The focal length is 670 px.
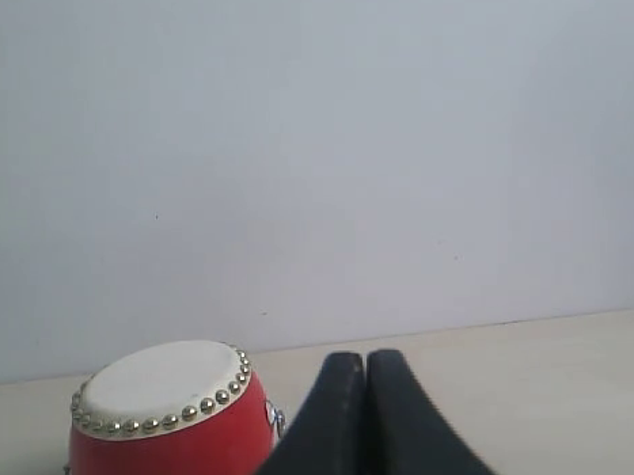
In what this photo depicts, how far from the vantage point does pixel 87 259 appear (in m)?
0.656

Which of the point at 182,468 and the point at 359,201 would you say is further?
the point at 359,201

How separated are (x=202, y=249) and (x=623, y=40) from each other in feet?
1.414

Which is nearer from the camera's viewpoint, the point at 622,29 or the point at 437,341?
the point at 622,29

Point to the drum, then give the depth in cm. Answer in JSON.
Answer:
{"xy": [167, 460], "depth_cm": 40.6}

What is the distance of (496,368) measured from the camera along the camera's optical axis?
616 mm

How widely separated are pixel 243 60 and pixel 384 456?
53.3cm

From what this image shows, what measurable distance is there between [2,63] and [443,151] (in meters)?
0.391

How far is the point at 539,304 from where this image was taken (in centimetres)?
68.6

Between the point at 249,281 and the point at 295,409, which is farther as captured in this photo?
the point at 249,281

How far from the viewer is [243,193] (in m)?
0.631

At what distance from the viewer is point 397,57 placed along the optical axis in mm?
582

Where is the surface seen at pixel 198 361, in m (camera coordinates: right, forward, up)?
(-0.081, 0.470, -0.085)

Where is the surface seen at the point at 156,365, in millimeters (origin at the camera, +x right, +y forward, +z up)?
(-111, 476, -89)

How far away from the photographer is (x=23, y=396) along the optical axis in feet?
2.266

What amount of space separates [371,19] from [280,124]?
0.399ft

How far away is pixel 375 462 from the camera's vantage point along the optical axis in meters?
0.097

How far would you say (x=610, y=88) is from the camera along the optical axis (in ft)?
1.950
